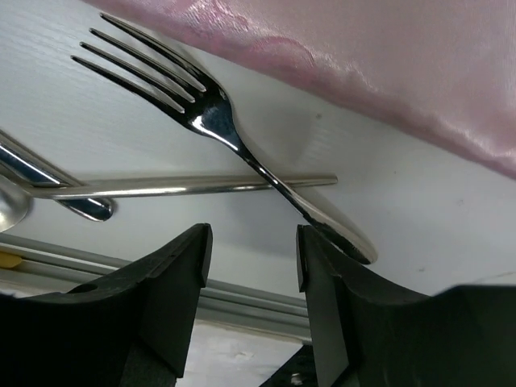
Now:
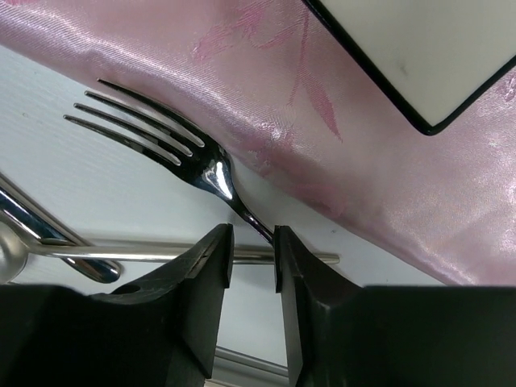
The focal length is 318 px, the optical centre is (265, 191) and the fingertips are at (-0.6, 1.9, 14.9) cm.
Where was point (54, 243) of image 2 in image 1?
[48, 185]
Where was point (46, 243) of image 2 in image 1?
[40, 186]
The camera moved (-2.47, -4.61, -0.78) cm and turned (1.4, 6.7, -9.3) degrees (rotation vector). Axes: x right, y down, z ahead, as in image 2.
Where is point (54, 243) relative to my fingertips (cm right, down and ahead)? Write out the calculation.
Match in image 1: (48, 185)
Lens distortion: small
Without the rotation = (48, 185) rotated by (-1.4, -6.7, 9.3) degrees = (-7, 151)
Parallax in y = 151 - 243 = -92 px
Pixels from centre = 151 - 191 = -40 px
Depth = (focal length · move down - pixels from centre · move ahead) / parallax = (318 · (-4.61) - (-40) · (-0.78)) / (-92) = (-1465.98 - 31.2) / (-92) = -1497.18 / (-92) = 16.3 cm
Right of the camera ≈ -11.0 cm
Down from the camera ≈ 2.7 cm
From the fingertips = (right, down, depth) - fingertips = (-11.0, 2.7, 16.3) - (-0.6, 1.9, 14.9) = (-10.4, 0.8, 1.4) cm
Between the fingers? no
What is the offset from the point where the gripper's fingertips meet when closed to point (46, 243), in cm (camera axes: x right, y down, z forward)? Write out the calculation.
Match in image 1: (40, 186)
Lens distortion: small
Without the rotation = (40, 186) rotated by (-1.4, -6.7, 9.3) degrees = (-17, 151)
Parallax in y = 151 - 243 = -92 px
Pixels from centre = 151 - 191 = -40 px
Depth = (focal length · move down - pixels from centre · move ahead) / parallax = (318 · (-4.61) - (-40) · (-0.78)) / (-92) = (-1465.98 - 31.2) / (-92) = -1497.18 / (-92) = 16.3 cm
Right of the camera ≈ -11.4 cm
Down from the camera ≈ 2.7 cm
From the fingertips = (right, down, depth) - fingertips = (-11.4, 2.7, 16.3) - (-0.6, 1.9, 14.9) = (-10.8, 0.8, 1.4) cm
Between the fingers? no
